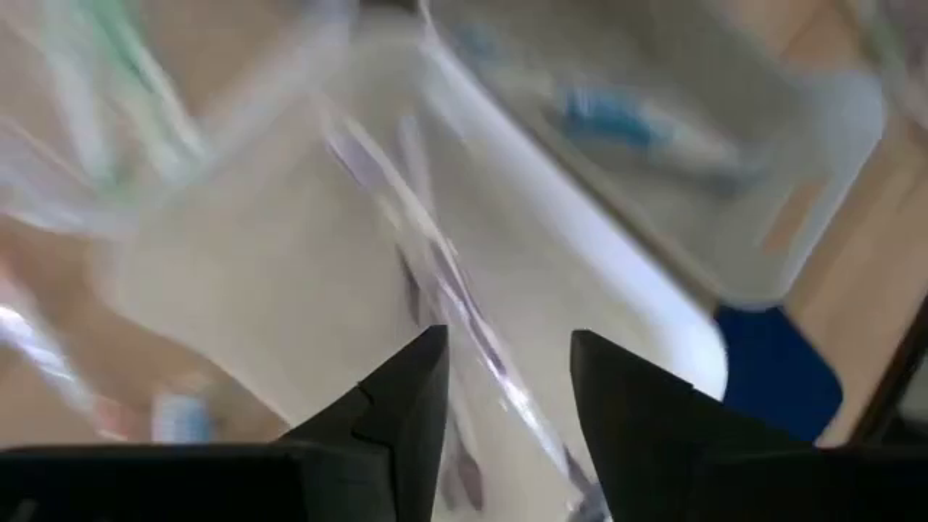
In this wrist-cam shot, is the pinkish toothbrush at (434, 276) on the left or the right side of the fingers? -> left
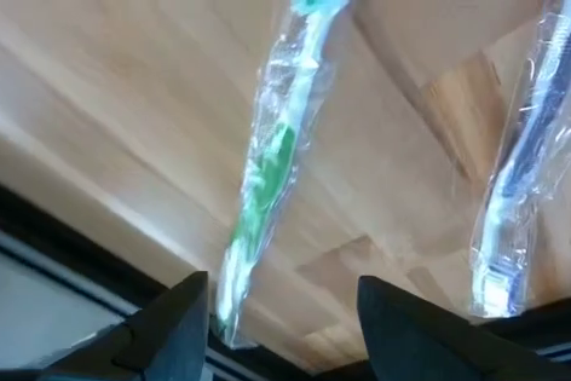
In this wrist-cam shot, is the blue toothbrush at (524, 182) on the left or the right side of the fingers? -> right
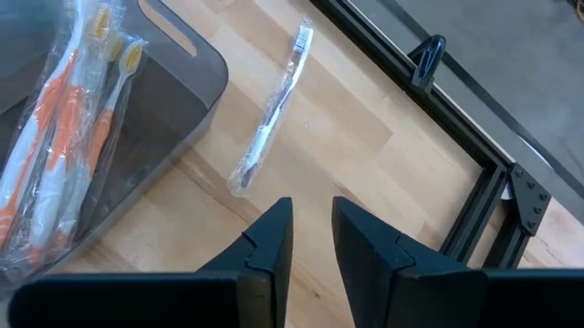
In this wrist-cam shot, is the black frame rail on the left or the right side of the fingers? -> right
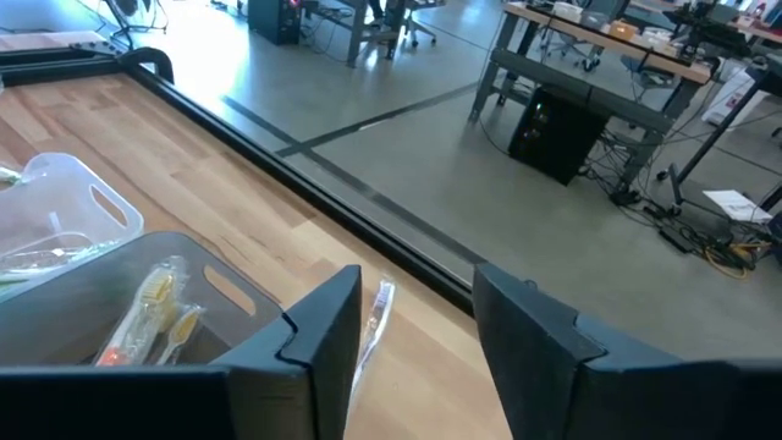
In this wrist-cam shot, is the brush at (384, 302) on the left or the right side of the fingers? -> left
